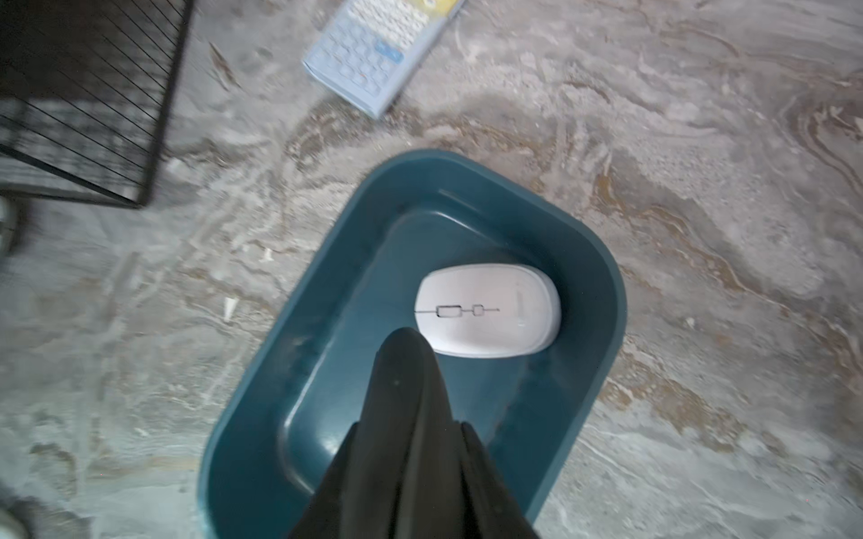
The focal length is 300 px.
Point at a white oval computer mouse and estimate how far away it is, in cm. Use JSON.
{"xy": [491, 313], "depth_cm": 20.0}
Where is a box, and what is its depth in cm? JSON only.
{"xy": [607, 299], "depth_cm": 16.6}
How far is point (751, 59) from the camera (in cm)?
23.8
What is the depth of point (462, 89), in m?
0.253
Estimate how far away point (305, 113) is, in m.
0.261
